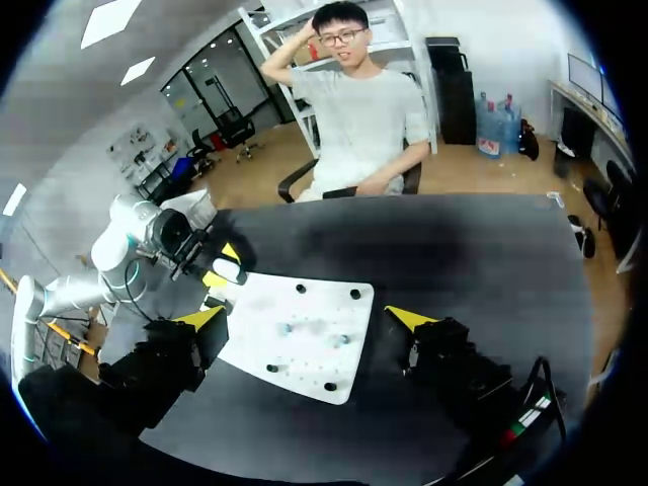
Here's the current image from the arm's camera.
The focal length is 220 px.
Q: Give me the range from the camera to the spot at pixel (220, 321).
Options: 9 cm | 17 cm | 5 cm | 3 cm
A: 9 cm
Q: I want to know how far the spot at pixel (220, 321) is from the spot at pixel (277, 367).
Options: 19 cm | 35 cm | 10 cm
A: 19 cm
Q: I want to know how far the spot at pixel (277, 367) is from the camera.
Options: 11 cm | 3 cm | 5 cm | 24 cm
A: 24 cm
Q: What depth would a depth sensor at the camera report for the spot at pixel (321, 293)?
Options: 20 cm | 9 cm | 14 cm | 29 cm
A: 29 cm
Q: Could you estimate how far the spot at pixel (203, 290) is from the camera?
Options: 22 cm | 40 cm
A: 40 cm
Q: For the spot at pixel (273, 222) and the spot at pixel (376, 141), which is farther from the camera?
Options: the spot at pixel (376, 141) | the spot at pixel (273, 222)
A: the spot at pixel (376, 141)
